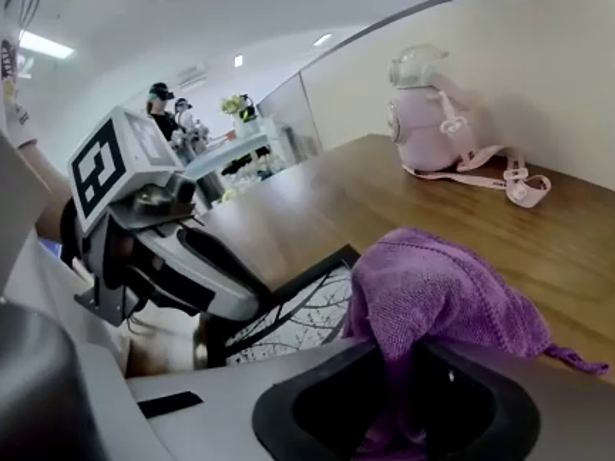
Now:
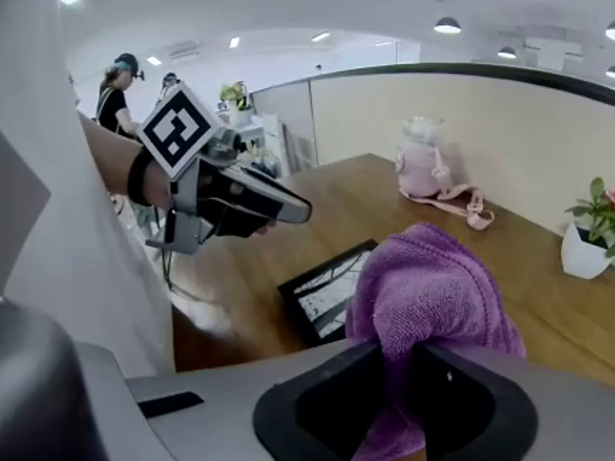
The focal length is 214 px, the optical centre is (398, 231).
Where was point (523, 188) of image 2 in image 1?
[583, 138]
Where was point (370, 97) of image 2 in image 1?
[360, 67]
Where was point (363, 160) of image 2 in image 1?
[363, 142]
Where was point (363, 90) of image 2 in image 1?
[351, 61]
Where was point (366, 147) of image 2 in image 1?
[366, 127]
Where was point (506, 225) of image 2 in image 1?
[569, 196]
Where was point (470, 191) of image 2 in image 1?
[504, 154]
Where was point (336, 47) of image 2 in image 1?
hidden
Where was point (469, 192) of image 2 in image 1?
[502, 156]
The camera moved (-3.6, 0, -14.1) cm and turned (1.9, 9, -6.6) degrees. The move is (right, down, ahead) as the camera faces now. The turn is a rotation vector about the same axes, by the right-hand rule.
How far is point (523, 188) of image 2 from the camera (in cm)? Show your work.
In image 1: (583, 138)
Lens distortion: too large to triangulate
Estimated depth ≈ 39.7 cm
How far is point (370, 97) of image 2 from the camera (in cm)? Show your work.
In image 1: (360, 67)
Lens distortion: too large to triangulate
Estimated depth ≈ 61.4 cm
